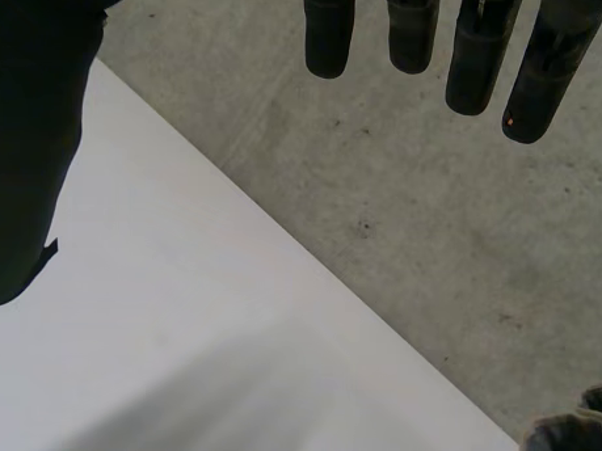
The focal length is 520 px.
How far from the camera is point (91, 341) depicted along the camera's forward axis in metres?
0.317

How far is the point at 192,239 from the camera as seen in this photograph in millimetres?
503

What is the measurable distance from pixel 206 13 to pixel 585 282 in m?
0.583

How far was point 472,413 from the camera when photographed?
1.973 ft

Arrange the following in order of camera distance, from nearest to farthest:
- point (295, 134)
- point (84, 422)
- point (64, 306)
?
1. point (84, 422)
2. point (64, 306)
3. point (295, 134)

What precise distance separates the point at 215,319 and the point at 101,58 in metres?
0.531

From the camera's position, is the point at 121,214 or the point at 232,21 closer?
the point at 121,214

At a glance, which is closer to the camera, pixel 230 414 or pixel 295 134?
pixel 230 414

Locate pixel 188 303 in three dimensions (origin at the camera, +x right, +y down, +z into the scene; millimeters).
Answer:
(-90, 63, 412)

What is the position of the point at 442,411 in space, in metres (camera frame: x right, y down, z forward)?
(0.155, 0.203, 0.550)

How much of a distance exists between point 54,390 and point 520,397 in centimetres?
53.8

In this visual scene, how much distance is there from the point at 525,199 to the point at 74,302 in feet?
1.588

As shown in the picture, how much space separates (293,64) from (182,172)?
198 mm

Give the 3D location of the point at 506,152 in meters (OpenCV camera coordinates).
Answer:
(0.235, -0.083, 0.591)

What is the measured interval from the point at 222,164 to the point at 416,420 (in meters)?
0.422

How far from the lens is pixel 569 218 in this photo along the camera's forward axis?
0.574 m

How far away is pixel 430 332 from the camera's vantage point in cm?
64.4

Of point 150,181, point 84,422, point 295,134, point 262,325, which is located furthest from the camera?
point 295,134

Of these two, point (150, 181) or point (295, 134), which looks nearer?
point (150, 181)

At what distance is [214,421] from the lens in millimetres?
327

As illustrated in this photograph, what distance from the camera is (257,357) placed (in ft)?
1.353

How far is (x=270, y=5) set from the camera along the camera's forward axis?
674 mm

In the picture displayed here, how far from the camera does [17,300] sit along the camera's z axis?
30.6cm
